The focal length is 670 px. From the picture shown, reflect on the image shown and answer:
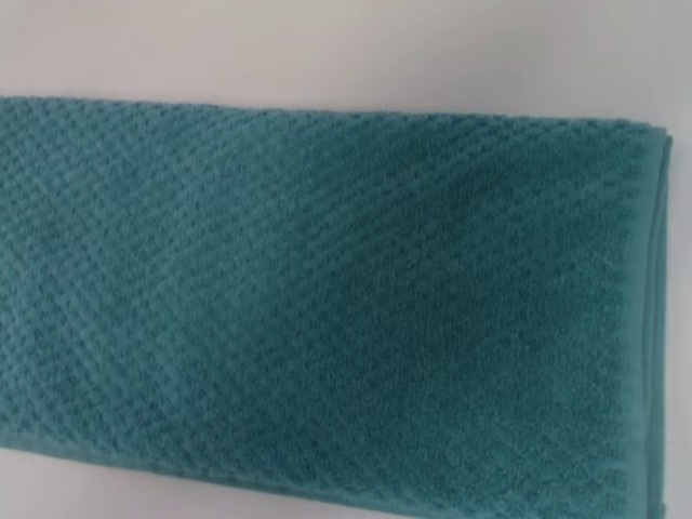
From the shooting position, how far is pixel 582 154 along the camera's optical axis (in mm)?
277

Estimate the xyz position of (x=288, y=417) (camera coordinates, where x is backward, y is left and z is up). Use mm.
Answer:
(-282, 17, -69)

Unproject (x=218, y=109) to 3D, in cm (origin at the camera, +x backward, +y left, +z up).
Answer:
(-30.9, 5.0, 6.6)

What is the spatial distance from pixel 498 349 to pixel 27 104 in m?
0.247

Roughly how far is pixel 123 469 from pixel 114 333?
6.0cm

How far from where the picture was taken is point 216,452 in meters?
0.286

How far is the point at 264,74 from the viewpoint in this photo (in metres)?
0.309

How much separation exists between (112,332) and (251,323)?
6.4 centimetres

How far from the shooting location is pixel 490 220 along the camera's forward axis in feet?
0.922

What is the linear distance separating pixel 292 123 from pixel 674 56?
0.162m

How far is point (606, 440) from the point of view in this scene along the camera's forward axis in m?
0.261

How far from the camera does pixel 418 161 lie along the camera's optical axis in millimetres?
289

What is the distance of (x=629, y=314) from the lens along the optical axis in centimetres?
27.1

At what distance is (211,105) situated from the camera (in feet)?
1.021

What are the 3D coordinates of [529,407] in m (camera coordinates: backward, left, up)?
(-0.267, -0.079, -0.061)

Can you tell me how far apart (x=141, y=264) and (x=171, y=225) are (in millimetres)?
22

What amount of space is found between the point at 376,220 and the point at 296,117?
0.060 m

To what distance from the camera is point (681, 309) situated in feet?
0.891
